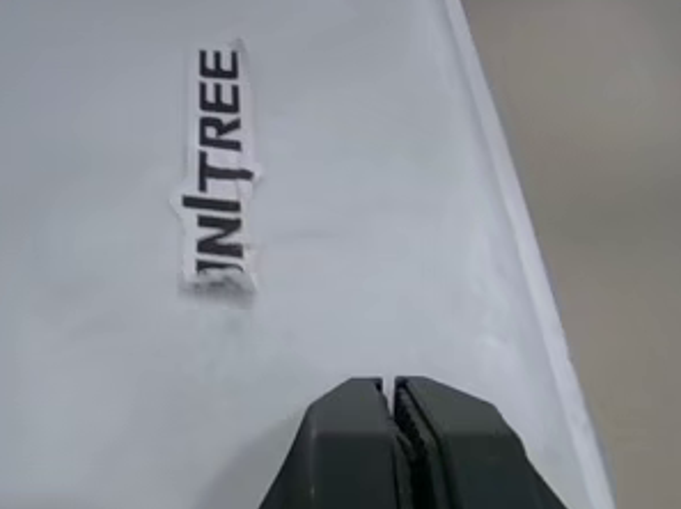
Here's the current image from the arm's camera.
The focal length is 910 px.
Guess how far point x=505, y=223 is from the lens.
12.2 cm.
Tell me the distance between the camera and point x=260, y=427.
9.8 cm.
Looking at this photo, what's the depth of point x=241, y=99?
13.1 cm.
As seen in the photo, which lies farther from the camera: point x=484, y=468 or point x=157, y=406?
Point x=157, y=406.
How far is point x=248, y=290 from me, looking through this camera?
11.0 cm.
Please tell me the depth of point x=113, y=267 as seen from the camera.
11.3 cm.
In three-dimensional space, how far apart are point x=260, y=427 and point x=248, y=290?
1.9 cm.
